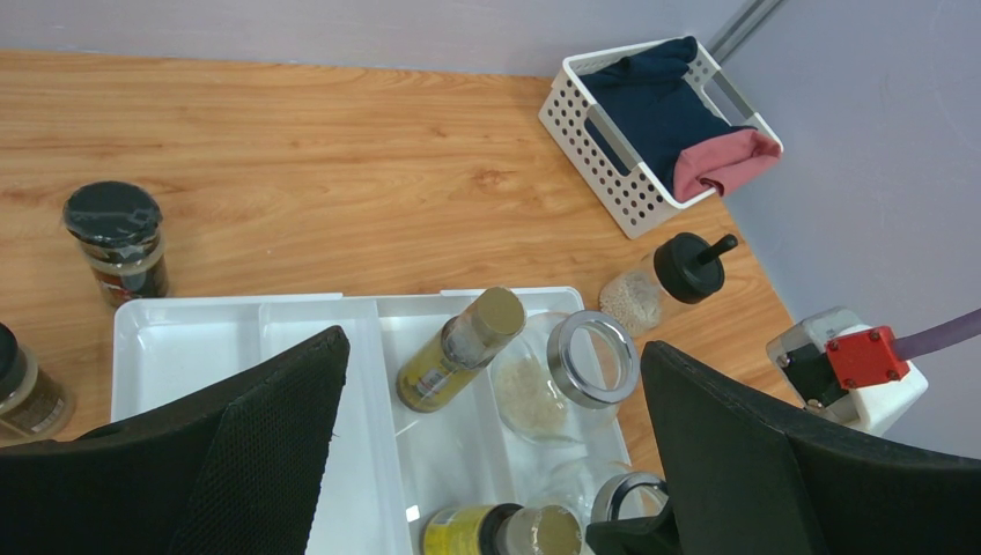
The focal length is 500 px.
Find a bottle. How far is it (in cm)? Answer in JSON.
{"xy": [448, 363], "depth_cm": 30.8}
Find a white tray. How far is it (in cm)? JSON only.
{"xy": [189, 341], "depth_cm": 34.0}
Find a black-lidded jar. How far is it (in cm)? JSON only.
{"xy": [113, 219], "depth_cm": 25.7}
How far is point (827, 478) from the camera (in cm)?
6.7
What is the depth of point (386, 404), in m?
0.359
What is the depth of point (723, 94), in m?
0.693
